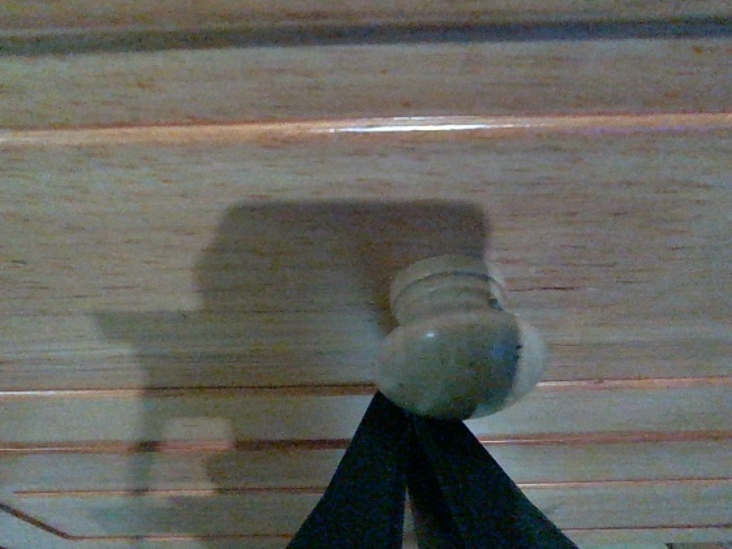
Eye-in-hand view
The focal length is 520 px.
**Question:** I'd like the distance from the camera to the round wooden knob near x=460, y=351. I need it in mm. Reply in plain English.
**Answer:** The distance from the camera to the round wooden knob near x=460, y=351 is 72 mm.

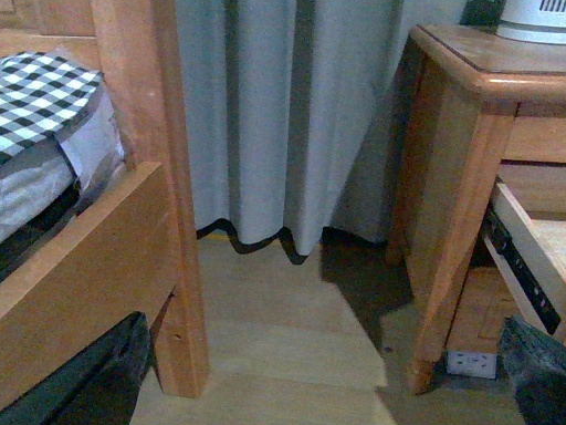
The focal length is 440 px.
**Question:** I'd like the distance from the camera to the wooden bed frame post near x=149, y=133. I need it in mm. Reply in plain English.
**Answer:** The distance from the camera to the wooden bed frame post near x=149, y=133 is 456 mm.

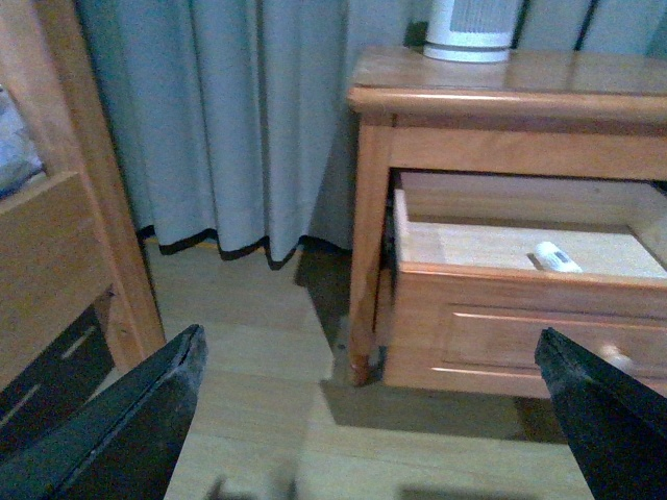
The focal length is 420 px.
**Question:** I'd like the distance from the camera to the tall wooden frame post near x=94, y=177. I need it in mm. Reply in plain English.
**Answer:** The distance from the camera to the tall wooden frame post near x=94, y=177 is 504 mm.

